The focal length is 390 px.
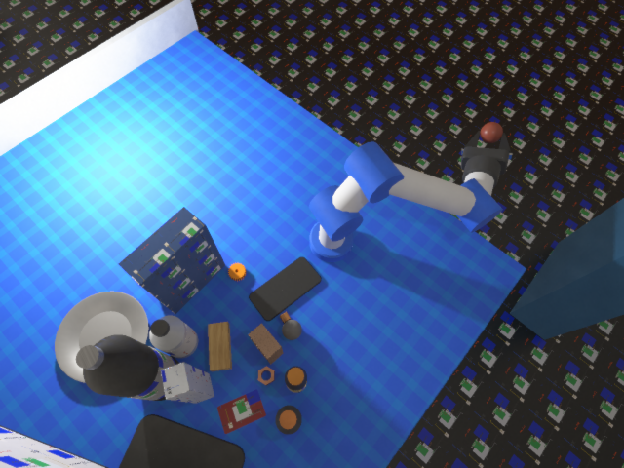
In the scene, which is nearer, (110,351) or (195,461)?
(110,351)

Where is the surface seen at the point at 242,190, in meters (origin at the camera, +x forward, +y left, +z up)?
(1.006, 0.178, 0.111)

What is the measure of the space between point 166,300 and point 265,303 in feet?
0.684

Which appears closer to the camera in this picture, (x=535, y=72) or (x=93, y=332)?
(x=93, y=332)

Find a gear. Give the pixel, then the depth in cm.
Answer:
[237,271], 91.3 cm

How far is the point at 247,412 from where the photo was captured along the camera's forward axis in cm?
78.8

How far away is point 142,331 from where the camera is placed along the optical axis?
0.836 m

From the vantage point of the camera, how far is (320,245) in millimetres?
909

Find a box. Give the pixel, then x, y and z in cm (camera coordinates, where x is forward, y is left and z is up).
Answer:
(186,383), at (62.7, 19.9, -23.8)

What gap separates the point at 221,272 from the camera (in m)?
0.912

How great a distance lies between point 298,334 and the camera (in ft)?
2.709

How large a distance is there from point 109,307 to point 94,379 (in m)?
0.335

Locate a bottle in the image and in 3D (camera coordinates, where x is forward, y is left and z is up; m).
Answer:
(295, 379), at (0.701, 0.029, -0.259)

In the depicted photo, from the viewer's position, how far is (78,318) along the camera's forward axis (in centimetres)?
84.9

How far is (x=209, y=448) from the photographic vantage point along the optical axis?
752mm

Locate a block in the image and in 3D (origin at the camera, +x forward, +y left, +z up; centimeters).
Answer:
[219, 346], at (81.8, 19.1, -23.4)

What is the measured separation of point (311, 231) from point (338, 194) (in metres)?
0.179

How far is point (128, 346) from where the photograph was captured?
59.6 centimetres

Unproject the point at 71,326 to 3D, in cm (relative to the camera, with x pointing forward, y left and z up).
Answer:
(84.0, 51.3, -19.7)

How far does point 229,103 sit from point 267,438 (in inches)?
33.96

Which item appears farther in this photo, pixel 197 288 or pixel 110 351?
pixel 197 288
